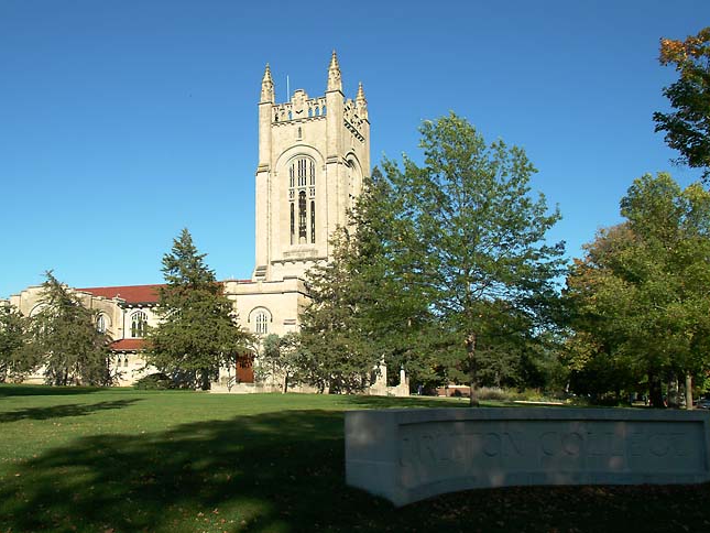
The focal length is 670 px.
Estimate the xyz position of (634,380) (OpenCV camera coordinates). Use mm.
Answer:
(15951, 6497, 38225)

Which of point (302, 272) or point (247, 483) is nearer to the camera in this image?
point (247, 483)

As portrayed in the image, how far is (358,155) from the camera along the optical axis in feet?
240

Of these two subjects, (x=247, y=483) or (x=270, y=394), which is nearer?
(x=247, y=483)

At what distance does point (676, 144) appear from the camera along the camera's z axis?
16.5 m

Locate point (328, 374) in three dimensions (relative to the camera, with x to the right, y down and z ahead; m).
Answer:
(-1.86, 7.66, 47.69)

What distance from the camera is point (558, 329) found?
22070 mm

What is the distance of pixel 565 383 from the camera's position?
197 ft

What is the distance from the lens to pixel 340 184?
65.4 m

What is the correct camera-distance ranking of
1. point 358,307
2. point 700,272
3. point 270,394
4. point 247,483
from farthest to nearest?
point 358,307
point 270,394
point 700,272
point 247,483

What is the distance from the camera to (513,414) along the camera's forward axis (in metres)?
11.2

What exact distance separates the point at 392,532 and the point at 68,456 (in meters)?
5.20

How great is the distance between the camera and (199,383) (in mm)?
51629

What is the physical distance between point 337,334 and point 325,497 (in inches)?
1508

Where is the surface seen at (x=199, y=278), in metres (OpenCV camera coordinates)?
(-11.76, 0.87, 51.31)

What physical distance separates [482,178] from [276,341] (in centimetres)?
3099

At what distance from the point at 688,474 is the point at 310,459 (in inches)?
265

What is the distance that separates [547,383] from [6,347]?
46.6 m

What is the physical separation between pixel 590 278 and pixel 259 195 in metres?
37.9

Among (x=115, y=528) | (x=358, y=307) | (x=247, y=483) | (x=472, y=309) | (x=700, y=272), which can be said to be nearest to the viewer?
(x=115, y=528)

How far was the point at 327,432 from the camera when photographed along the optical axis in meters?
13.6

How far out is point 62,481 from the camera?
347 inches

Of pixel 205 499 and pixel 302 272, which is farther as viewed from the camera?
pixel 302 272
